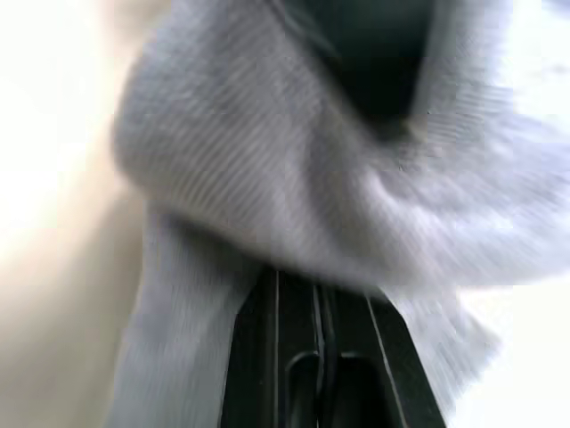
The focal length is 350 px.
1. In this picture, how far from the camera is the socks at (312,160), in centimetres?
Roughly 5.7 centimetres.
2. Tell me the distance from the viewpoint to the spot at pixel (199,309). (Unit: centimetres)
7.7 centimetres.
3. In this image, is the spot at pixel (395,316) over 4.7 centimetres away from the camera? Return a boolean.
true
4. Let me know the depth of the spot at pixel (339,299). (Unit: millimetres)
It's 63 millimetres away.
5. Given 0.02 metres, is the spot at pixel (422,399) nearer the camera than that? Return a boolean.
false
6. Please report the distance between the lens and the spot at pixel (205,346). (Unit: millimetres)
I'd estimate 77 millimetres.
